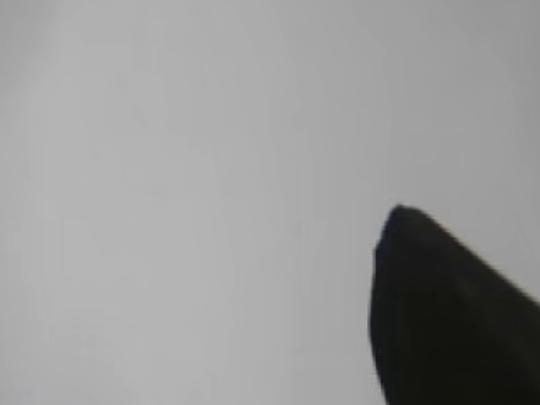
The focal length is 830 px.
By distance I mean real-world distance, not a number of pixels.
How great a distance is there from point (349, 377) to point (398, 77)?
151 millimetres

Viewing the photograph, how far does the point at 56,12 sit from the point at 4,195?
108mm

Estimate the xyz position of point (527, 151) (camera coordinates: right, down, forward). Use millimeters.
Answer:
(117, -24, 397)

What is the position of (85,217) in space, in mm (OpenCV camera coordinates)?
(-80, 7, 359)

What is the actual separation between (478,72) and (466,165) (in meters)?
0.056

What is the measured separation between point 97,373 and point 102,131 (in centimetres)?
11.2

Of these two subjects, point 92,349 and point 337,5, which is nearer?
point 92,349

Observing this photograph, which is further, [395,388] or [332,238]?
[332,238]

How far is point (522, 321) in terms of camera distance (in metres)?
0.093

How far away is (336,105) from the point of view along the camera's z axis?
0.400 metres

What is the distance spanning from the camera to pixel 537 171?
39.2 centimetres

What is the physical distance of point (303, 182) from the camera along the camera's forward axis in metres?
0.378

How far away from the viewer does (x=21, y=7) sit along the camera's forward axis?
1.350 feet

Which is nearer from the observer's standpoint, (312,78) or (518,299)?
(518,299)

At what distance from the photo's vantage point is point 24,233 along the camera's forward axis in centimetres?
35.3

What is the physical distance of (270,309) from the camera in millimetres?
348

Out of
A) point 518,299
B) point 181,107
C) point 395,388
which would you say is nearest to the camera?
point 518,299

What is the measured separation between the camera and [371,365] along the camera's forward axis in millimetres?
342

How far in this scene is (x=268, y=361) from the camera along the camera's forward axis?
33.8 centimetres

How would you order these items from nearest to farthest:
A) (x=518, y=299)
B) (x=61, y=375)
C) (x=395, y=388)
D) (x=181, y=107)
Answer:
(x=518, y=299)
(x=395, y=388)
(x=61, y=375)
(x=181, y=107)

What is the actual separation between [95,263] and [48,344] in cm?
3.8

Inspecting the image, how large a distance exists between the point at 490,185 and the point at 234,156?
114 millimetres

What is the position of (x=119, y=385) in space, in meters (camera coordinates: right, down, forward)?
(-0.058, 0.070, 0.327)
